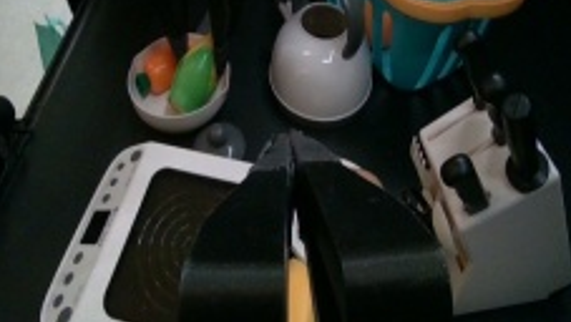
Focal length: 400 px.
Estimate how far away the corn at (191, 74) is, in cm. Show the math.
Real size ≈ 4.2 cm
Edges: (177, 69), (215, 82)
Apparent size = √((215 − 177)² + (82 − 69)²) = 40 px
Distance = focal length × real size ÷ apparent size = 400 × 4.2 ÷ 40 = 42.0 cm
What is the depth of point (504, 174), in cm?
25.1
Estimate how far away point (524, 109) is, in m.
0.211
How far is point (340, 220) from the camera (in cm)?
8.8
